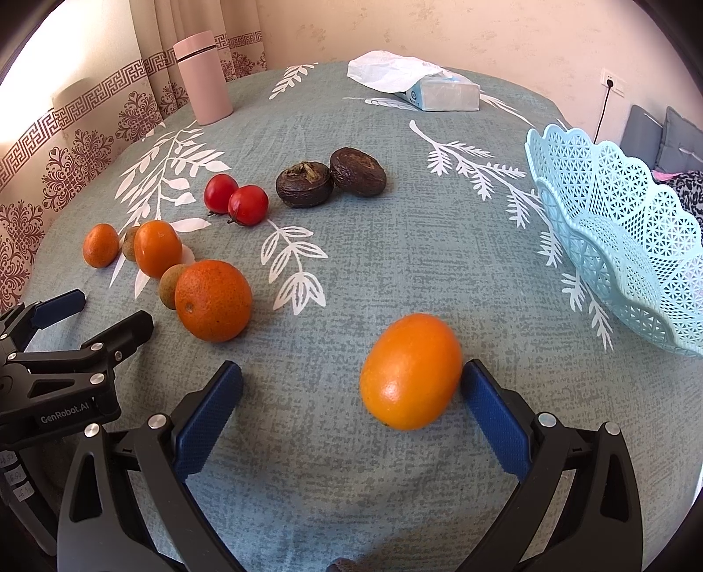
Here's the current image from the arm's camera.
Q1. How far away does the spot at pixel [208, 108] sit from the point where this was shot? Roughly is fine. Tell me briefly.
A1. About 307 mm.

Q2. What is the depth value of the spot at pixel [513, 355]? Roughly is fine. Tell me briefly.
A2. Approximately 107 mm.

Q3. Compared to the spot at pixel [493, 497], how much farther from the lens is the spot at pixel [312, 273]? Roughly is fine. Tell me briefly.
A3. 73 mm more distance.

Q4. Say whether the spot at pixel [296, 158] is located less than 100 mm from the camera that shot this.
A4. no

Q5. Length of the straight line joining the spot at pixel [493, 497] and the spot at pixel [296, 158]? Roughly is fine. Tell me briefly.
A5. About 266 mm.

Q6. How far does the spot at pixel [229, 227] lie from the point of view of this shot? Roughly is fine. Answer in a sentence.
A6. The spot at pixel [229, 227] sits about 172 mm away.

